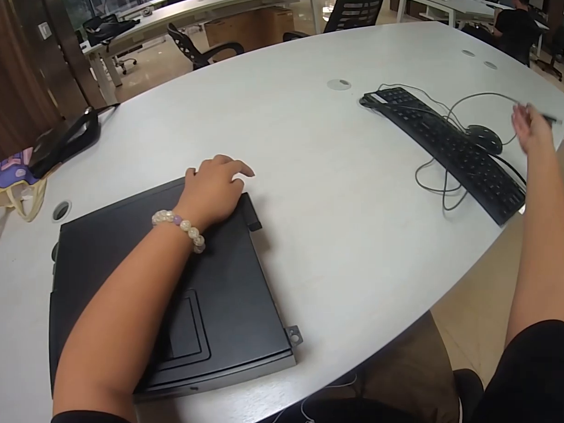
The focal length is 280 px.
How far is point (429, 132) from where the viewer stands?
1.720 ft

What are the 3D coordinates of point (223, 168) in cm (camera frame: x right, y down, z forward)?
(-7.6, -5.6, 36.0)

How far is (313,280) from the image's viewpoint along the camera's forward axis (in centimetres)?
38.4

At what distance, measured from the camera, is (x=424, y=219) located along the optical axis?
0.429m

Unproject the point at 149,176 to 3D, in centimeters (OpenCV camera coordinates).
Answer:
(-29.0, -7.7, 56.9)

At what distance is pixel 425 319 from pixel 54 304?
73.5 centimetres

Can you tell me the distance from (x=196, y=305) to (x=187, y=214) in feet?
0.329

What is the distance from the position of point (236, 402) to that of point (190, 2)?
9.599 ft

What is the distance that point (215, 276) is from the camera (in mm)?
303

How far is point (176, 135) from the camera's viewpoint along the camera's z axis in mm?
632

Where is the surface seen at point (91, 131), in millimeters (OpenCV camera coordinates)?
(-556, -235, 667)

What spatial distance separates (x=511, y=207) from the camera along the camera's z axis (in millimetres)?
395

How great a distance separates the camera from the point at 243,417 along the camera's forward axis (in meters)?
0.277

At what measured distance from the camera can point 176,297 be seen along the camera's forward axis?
289mm

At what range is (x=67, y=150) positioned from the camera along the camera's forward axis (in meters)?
0.628

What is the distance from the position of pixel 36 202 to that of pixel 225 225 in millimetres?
612

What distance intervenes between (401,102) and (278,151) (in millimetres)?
333

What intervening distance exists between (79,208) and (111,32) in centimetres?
219.0
